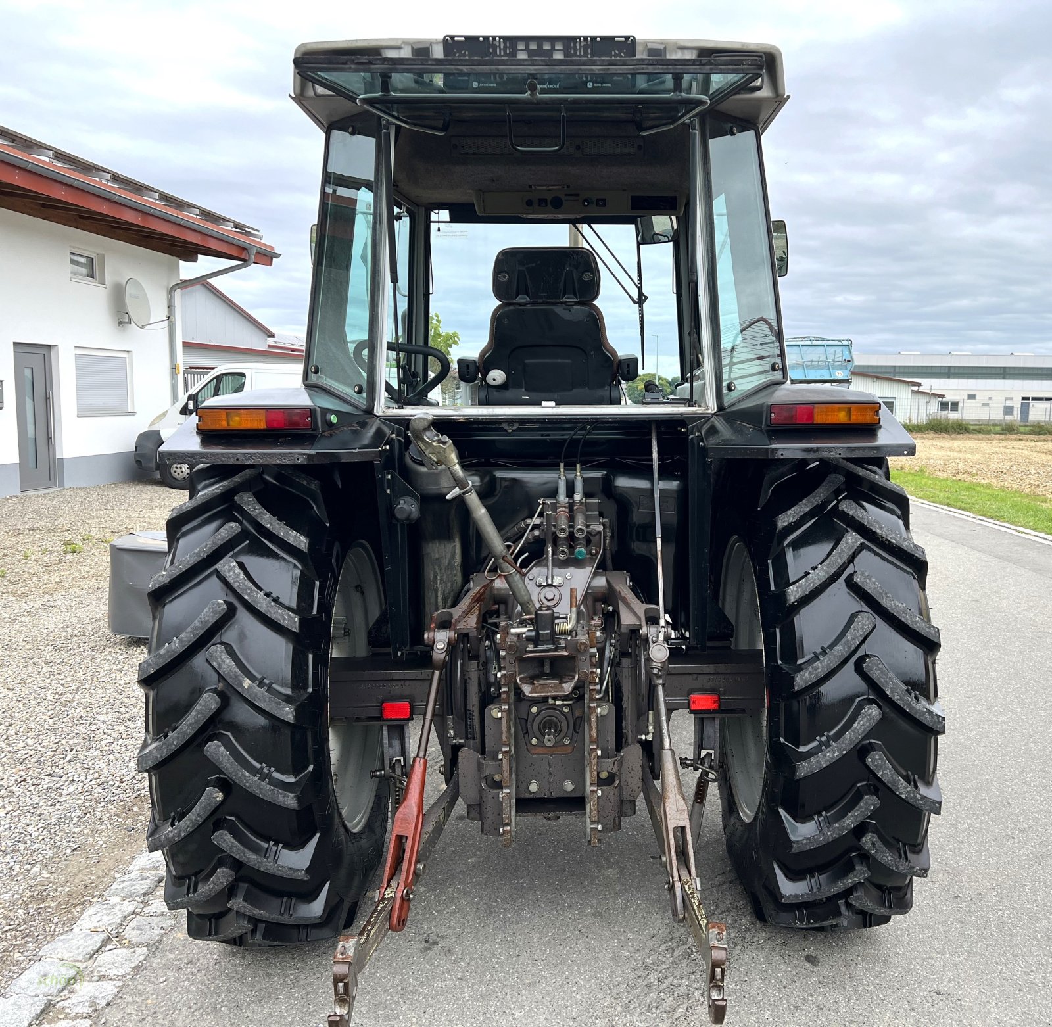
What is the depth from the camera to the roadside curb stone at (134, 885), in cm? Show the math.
Edge pixels: (104, 897), (164, 874)
Physical size across the view ≈ 22.9 cm
Apparent size = √((164 − 104)² + (897 − 874)²) = 64 px
Focal length ≈ 950 px
Depth = focal length × physical size / apparent size = 950 × 22.9 / 64 = 339.9 cm
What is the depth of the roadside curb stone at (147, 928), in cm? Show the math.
Edge pixels: (120, 936), (174, 920)
Physical size across the view ≈ 18.3 cm
Apparent size = √((174 − 120)² + (936 − 920)²) = 56 px
Depth = focal length × physical size / apparent size = 950 × 18.3 / 56 = 310.4 cm
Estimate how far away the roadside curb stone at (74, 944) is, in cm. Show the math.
Edge pixels: (40, 954), (109, 936)
Physical size across the view ≈ 22.3 cm
Apparent size = √((109 − 40)² + (954 − 936)²) = 71 px
Depth = focal length × physical size / apparent size = 950 × 22.3 / 71 = 298.4 cm
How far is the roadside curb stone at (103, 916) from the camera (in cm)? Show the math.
Edge pixels: (73, 928), (141, 904)
Physical size across the view ≈ 24.3 cm
Apparent size = √((141 − 73)² + (928 − 904)²) = 72 px
Depth = focal length × physical size / apparent size = 950 × 24.3 / 72 = 320.6 cm
